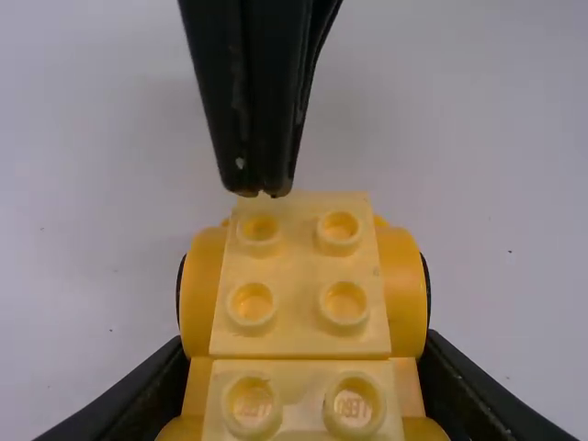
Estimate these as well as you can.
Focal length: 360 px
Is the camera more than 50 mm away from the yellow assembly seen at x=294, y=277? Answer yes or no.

yes

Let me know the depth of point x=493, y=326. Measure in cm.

That's 11 cm.

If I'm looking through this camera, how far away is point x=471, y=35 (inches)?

It's 8 in away.

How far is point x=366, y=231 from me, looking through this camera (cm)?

Estimated at 8 cm.

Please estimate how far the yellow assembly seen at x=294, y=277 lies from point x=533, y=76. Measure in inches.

Somewhere around 7 in.

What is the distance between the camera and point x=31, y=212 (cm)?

It's roughly 14 cm from the lens.

